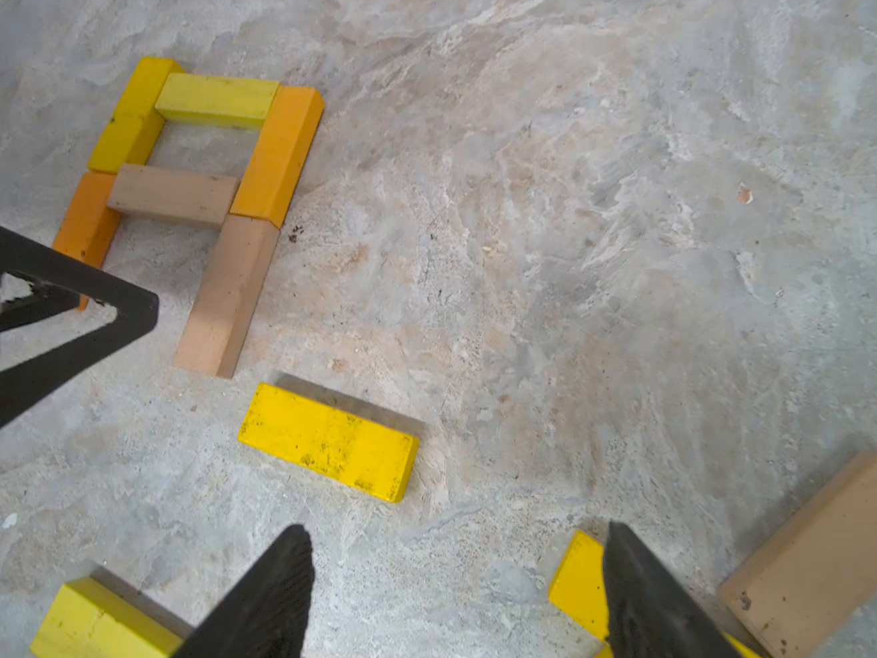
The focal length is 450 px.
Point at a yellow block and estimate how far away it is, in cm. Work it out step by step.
Position in the image: (346, 448)
Edge pixels: (248, 413), (410, 472)
Apparent size = √((410 - 248)² + (472 - 413)²) = 172 px
Physical size ≈ 9.3 cm
Depth = focal length × physical size / apparent size = 450 × 9.3 / 172 = 24.3 cm
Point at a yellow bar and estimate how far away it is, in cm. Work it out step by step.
Position in the image: (196, 101)
Edge pixels: (213, 125), (217, 77)
Apparent size = √((217 - 213)² + (125 - 77)²) = 48 px
Physical size ≈ 3.4 cm
Depth = focal length × physical size / apparent size = 450 × 3.4 / 48 = 31.9 cm
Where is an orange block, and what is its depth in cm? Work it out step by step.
Position in the image: (89, 225)
Edge pixels: (69, 205), (117, 226)
Apparent size = √((117 - 69)² + (226 - 205)²) = 52 px
Physical size ≈ 3.6 cm
Depth = focal length × physical size / apparent size = 450 × 3.6 / 52 = 31.2 cm
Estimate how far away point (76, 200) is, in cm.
30.9
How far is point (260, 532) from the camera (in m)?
0.236
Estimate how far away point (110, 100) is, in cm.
35.5
